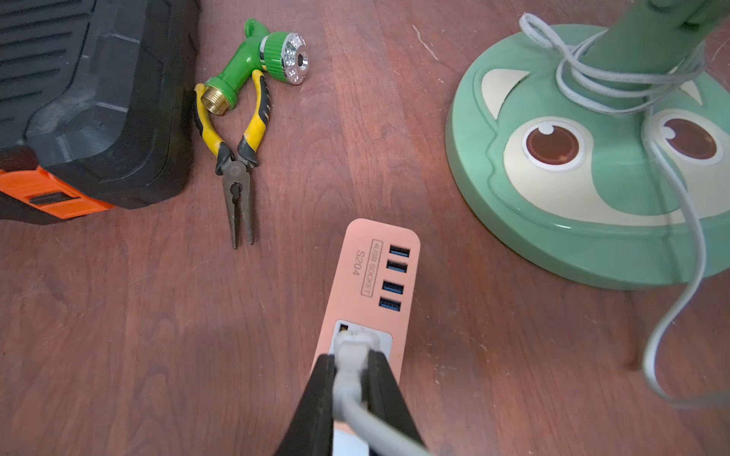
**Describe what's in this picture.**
A gripper holds a white plug at a power strip on a wooden surface, with pliers, a hose nozzle, a dark case and a round base with a cartoon face nearby.

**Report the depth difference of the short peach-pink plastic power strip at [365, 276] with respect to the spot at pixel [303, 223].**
Around -4.6 centimeters

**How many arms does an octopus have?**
An octopus has eight arms.

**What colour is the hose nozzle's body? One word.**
Green

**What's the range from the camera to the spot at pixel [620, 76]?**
Around 16.3 centimeters

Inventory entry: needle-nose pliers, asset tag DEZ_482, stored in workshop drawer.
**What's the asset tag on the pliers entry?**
The asset tag is DEZ_482.

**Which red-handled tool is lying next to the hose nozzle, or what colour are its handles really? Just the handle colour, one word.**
Yellow

